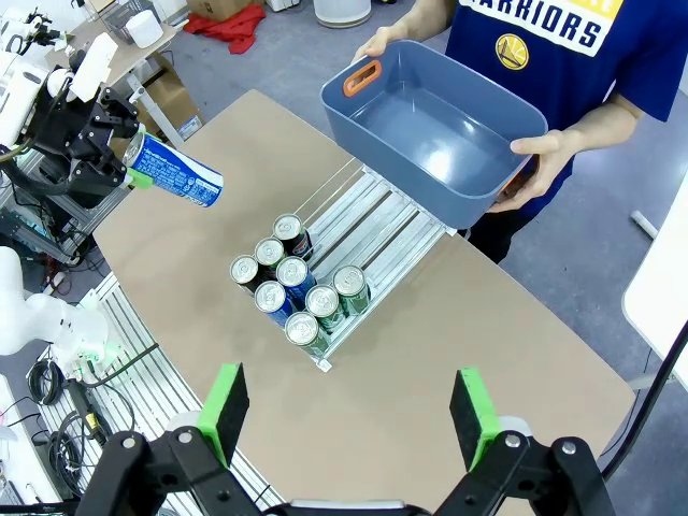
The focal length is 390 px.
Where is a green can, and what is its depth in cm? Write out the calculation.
Pixel: (349, 282)
Endpoints: (339, 295), (366, 284)
Size in the image = √((366 − 339)² + (295 − 284)²) = 29 px
True size ≈ 4.4 cm
Distance from the camera = focal length × true size / size in the image = 390 × 4.4 / 29 = 59.2 cm
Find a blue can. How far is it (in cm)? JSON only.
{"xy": [175, 172], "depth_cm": 43.9}
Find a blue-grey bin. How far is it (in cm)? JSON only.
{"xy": [428, 123], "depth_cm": 58.7}
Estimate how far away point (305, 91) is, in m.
2.098
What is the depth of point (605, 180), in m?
1.698
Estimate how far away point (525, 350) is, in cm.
65.7
